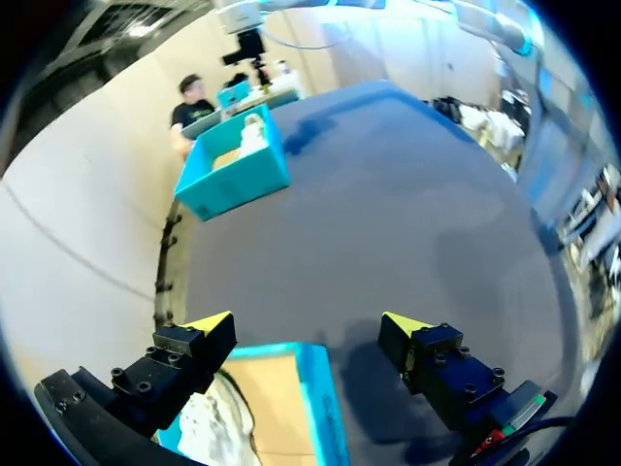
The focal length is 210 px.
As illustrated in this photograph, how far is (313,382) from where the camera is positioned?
0.659ft

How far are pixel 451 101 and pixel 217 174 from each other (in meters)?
2.62

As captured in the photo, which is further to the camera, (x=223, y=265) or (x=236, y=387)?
(x=223, y=265)

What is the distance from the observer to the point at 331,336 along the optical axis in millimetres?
326

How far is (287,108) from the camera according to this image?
0.88m

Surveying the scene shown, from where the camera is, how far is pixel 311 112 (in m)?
0.78

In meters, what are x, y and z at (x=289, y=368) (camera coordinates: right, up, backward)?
(-0.033, -0.229, -0.307)

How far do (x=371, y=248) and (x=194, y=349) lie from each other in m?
0.37

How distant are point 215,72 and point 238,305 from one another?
8.472 ft

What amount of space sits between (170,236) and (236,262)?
1964 millimetres

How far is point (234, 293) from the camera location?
0.42 m

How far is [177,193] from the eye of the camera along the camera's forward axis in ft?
1.53

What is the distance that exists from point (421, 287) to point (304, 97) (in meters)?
1.84

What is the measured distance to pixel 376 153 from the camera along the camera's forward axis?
52.8cm

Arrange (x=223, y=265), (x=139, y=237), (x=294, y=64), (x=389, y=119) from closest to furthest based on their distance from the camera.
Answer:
(x=223, y=265) < (x=389, y=119) < (x=139, y=237) < (x=294, y=64)

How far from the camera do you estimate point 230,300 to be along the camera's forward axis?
1.364ft

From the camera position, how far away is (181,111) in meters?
1.28

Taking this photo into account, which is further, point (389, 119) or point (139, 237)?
point (139, 237)

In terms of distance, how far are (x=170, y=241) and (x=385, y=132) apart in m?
2.18

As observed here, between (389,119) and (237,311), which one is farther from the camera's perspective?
(389,119)

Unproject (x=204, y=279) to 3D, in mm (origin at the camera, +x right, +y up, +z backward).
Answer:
(-266, -106, -468)

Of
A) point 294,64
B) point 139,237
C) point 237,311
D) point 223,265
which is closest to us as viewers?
point 237,311

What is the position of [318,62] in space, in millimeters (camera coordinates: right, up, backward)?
(106, 1843, -1577)
